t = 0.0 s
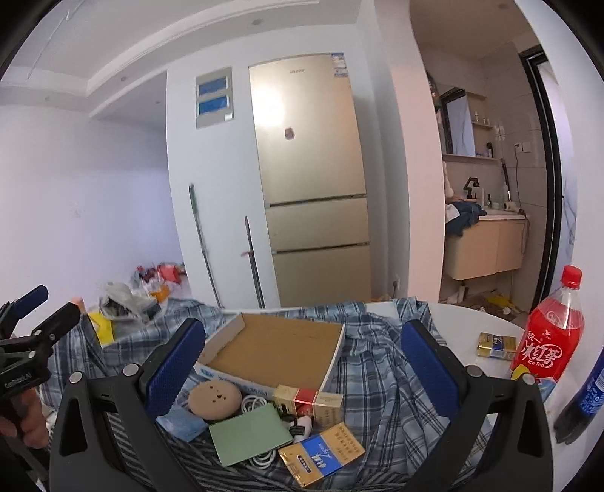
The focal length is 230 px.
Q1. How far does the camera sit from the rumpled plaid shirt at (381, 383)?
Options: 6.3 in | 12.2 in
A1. 12.2 in

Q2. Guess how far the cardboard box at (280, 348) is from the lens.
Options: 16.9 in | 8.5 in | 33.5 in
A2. 16.9 in

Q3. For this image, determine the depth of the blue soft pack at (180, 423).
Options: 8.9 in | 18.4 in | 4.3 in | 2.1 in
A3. 8.9 in

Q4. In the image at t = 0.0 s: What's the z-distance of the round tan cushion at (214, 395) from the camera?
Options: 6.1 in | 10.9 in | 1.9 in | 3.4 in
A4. 10.9 in

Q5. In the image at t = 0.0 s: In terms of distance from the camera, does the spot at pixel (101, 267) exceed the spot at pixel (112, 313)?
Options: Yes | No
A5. Yes

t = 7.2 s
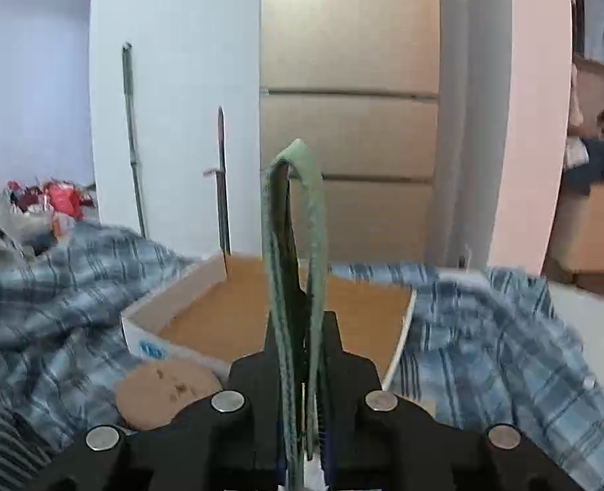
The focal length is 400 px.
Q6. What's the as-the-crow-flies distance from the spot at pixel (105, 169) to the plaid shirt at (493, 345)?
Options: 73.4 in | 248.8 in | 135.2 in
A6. 73.4 in

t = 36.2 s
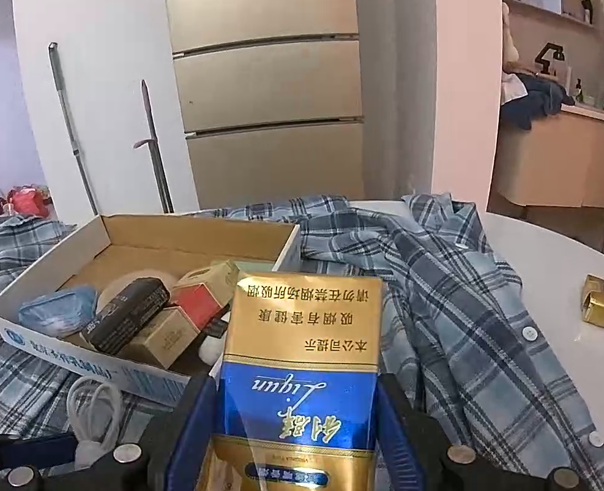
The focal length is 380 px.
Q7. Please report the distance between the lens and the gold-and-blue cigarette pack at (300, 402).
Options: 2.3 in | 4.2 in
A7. 4.2 in

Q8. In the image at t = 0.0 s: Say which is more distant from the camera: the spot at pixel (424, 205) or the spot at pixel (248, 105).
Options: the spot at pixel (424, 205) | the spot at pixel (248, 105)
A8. the spot at pixel (248, 105)

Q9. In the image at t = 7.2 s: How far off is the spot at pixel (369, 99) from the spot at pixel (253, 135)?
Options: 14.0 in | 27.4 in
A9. 27.4 in

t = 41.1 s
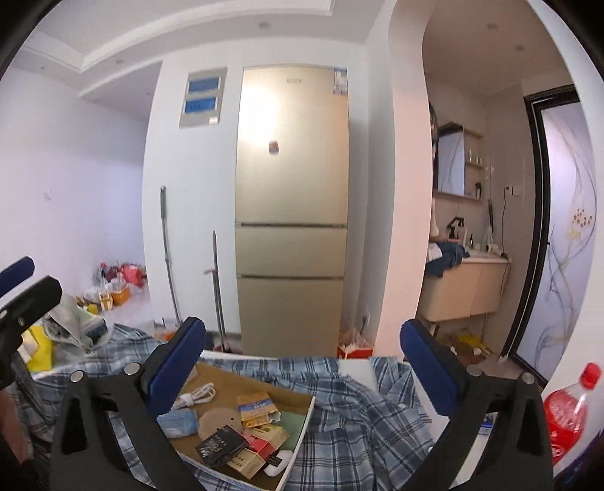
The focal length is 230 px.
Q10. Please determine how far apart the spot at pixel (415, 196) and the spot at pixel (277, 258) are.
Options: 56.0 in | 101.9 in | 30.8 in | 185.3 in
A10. 30.8 in

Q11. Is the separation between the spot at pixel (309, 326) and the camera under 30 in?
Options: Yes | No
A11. No

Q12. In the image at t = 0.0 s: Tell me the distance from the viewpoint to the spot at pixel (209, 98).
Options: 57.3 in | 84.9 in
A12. 57.3 in

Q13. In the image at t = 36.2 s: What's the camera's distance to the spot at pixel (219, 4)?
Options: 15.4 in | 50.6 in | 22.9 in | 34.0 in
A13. 34.0 in

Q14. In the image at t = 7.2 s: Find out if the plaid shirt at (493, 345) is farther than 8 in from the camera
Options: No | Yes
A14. Yes

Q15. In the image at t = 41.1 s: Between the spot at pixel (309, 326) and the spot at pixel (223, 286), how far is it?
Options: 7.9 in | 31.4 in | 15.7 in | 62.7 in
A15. 31.4 in

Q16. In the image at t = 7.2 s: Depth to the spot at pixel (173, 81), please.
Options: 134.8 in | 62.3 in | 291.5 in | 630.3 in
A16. 62.3 in

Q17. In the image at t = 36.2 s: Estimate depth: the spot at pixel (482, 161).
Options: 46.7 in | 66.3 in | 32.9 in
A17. 46.7 in

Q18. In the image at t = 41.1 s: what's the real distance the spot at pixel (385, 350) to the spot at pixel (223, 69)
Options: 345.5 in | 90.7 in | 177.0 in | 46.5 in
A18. 90.7 in

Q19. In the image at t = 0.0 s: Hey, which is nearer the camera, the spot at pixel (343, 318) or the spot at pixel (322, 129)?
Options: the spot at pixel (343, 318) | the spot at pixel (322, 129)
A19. the spot at pixel (343, 318)

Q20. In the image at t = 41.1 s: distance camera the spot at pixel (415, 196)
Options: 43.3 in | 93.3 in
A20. 43.3 in

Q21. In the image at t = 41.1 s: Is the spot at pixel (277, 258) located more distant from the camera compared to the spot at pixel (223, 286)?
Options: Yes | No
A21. No

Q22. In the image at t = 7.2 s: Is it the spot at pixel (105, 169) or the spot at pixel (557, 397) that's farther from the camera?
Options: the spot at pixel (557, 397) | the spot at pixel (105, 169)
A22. the spot at pixel (105, 169)

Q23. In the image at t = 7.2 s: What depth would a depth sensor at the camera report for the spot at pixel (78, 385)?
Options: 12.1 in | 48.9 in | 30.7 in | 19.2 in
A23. 12.1 in

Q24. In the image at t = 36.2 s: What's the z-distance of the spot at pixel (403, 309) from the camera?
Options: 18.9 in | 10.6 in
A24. 10.6 in

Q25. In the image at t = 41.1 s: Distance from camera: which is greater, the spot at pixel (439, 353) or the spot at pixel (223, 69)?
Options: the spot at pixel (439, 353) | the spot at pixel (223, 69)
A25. the spot at pixel (223, 69)

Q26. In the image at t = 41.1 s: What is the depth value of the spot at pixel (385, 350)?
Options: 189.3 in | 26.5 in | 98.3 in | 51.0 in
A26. 51.0 in

